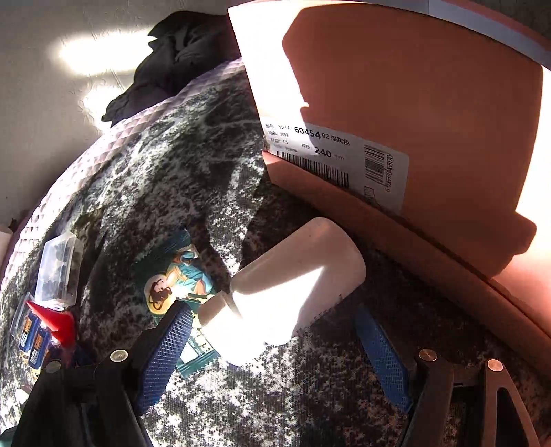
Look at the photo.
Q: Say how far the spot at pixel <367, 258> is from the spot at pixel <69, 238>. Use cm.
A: ~25.5 centimeters
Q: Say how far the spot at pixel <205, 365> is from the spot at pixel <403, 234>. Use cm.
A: ~13.0 centimeters
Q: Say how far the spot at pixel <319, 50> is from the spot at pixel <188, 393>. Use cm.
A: ~18.2 centimeters
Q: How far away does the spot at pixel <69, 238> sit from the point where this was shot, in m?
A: ~0.180 meters
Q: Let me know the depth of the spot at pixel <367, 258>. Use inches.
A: ~5.5 inches
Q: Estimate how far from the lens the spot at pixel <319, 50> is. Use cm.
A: ~7.7 centimeters
